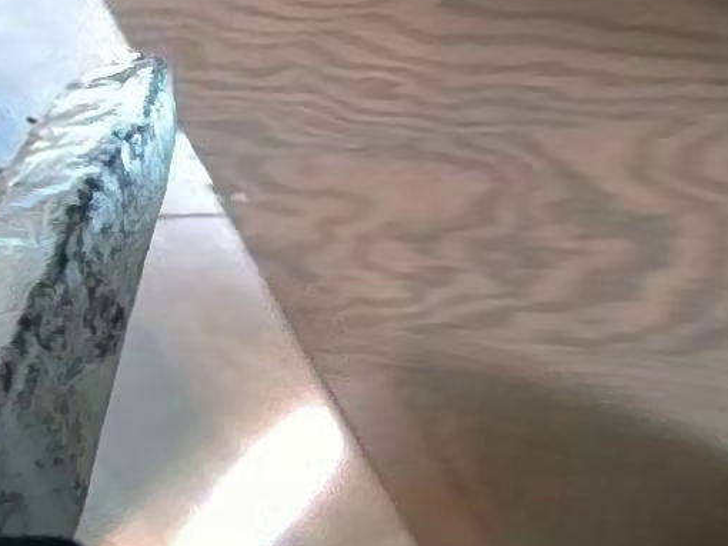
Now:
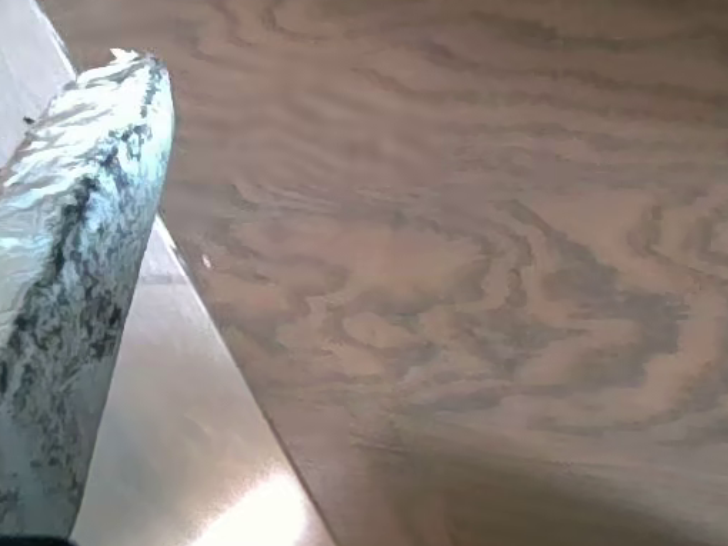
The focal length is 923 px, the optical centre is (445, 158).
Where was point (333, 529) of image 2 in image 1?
[362, 443]
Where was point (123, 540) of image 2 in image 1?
[163, 466]
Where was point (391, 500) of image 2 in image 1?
[414, 415]
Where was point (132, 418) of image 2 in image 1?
[172, 347]
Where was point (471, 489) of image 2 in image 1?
[487, 402]
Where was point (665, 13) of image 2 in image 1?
out of view
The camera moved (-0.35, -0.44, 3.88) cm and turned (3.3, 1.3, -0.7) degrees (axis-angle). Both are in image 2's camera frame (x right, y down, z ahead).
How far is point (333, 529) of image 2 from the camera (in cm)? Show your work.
Same point in image 1: (362, 443)
Lens distortion: small
Without the rotation = (362, 443) rotated by (-3.3, -1.3, 0.7) degrees = (335, 502)
Parallax in y = 502 - 529 = -27 px
Pixels from centre = 502 - 158 = 344 px
Depth = (focal length × move down - pixels from centre × move ahead) / parallax = (923 × (-0.44) - 344 × 3.88) / (-27) = (-406.12 - 1334.72) / (-27) = -1740.84 / (-27) = 64.5 cm
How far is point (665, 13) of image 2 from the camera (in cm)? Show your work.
Same point in image 1: out of view, so can't triangulate
Depth by eye ≈ 30.0 cm
